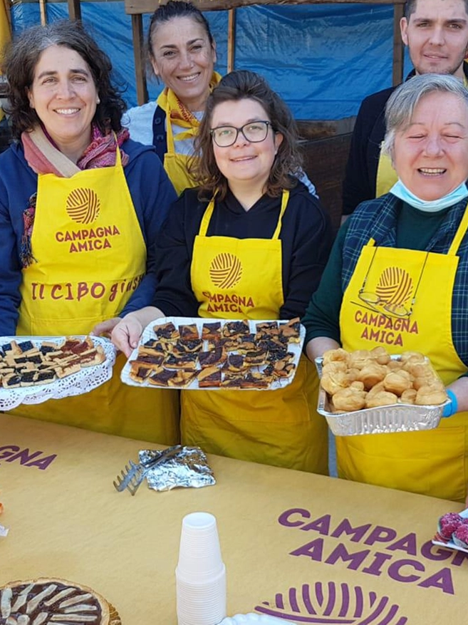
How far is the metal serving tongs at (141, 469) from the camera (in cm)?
201.4
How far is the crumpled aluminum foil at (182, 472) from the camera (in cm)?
200.6
